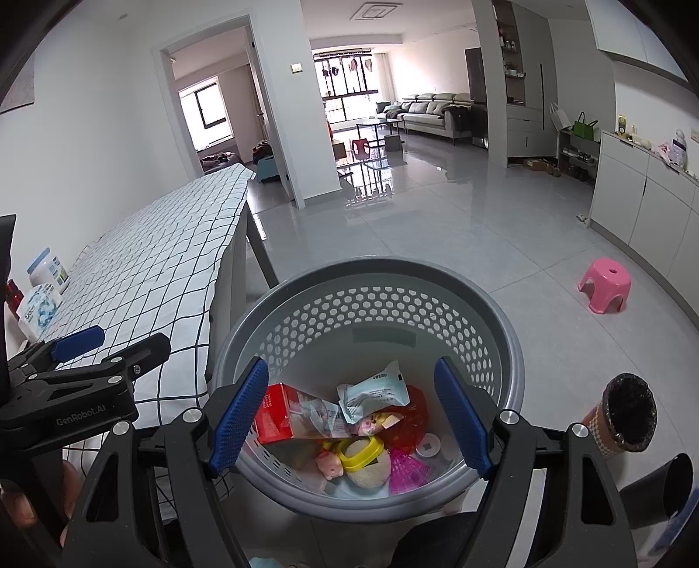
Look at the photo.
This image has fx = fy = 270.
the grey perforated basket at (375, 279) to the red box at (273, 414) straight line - 0.19 m
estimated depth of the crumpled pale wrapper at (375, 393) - 0.34 m
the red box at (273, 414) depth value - 0.21 m
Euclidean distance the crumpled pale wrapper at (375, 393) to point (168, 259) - 0.39 m
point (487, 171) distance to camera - 2.53 m
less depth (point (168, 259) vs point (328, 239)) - point (168, 259)
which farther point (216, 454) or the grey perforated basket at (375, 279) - the grey perforated basket at (375, 279)
